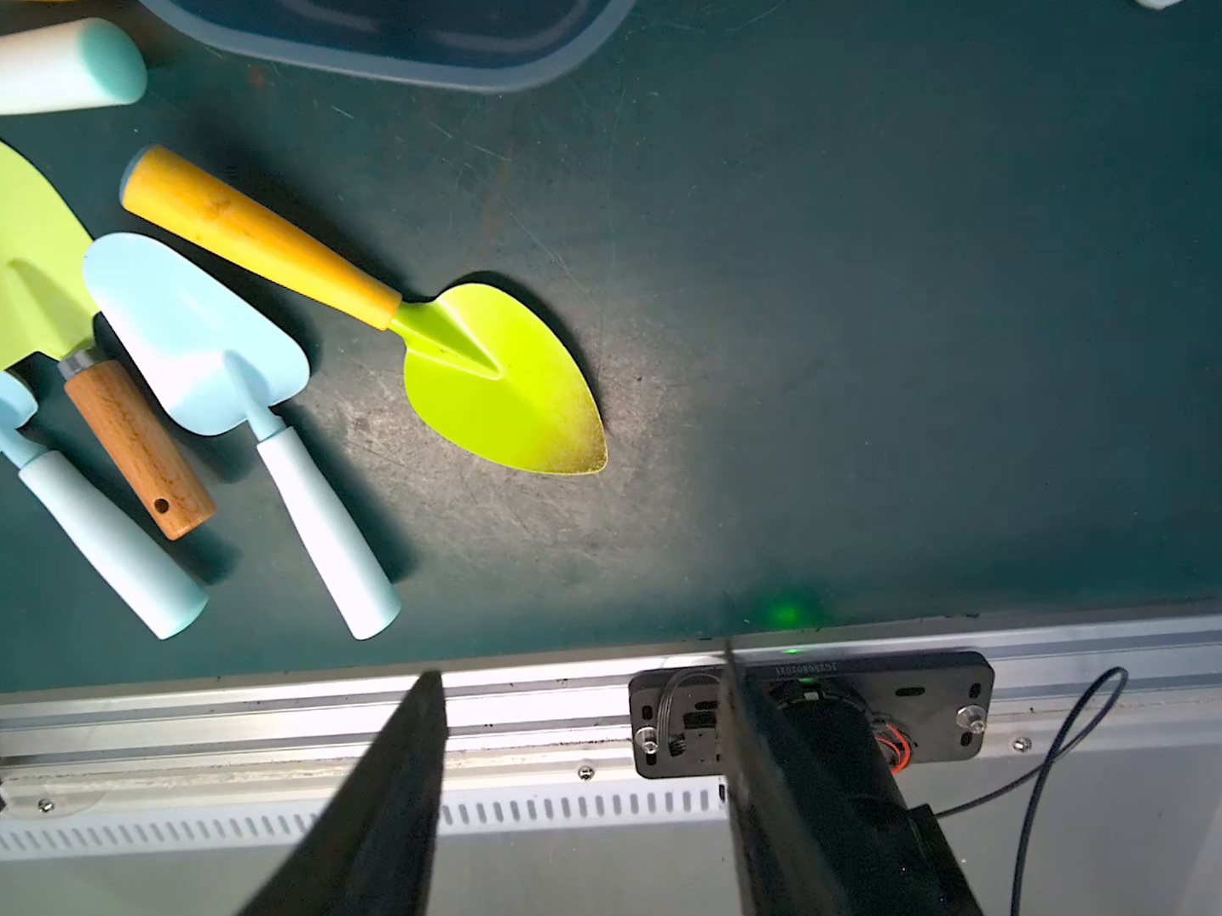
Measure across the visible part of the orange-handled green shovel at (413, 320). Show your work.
Real size ≈ 19.1 cm
Edge pixels: (217, 179), (606, 459)
Size in pixels = sqrt((606 - 217)^2 + (459 - 179)^2) = 479 px
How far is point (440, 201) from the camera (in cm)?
24.2
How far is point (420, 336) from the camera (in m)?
0.252
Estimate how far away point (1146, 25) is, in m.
0.217
